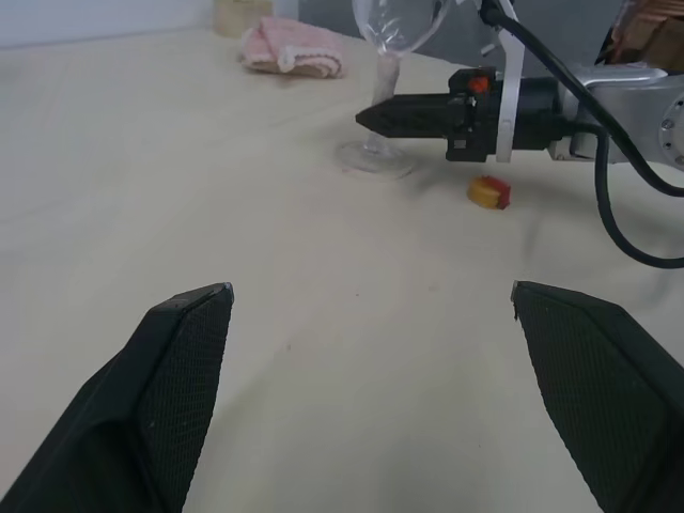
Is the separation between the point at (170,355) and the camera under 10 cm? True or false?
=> True.
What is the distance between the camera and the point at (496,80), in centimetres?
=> 27.4 cm.
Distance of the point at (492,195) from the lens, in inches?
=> 12.7 in.
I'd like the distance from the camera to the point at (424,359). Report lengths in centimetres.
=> 20.9 cm.
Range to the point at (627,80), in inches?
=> 9.8 in.
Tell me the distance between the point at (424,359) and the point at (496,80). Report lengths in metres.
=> 0.189 m.
